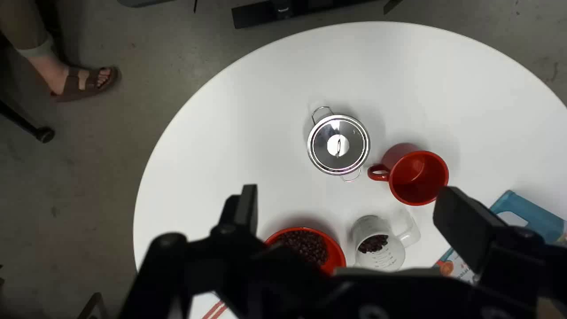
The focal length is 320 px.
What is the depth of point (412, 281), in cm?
9.5
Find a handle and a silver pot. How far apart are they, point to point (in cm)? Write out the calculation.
Handle: pixel (378, 176), depth: about 54.1 cm
Silver pot: pixel (337, 140), depth: about 52.3 cm
Difference across the image: about 9.3 cm
Depth difference = 54.1 - 52.3 = 1.8 cm
Distance = sqrt(difference across the image^2 + depth difference^2) = sqrt(9.3^2 + 1.8^2) = 9.5 cm
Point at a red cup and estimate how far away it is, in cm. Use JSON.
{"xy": [416, 175], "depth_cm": 59.1}
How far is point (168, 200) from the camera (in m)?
0.650
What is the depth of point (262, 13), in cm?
121.5
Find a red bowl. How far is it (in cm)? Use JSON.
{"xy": [335, 259], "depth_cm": 63.2}
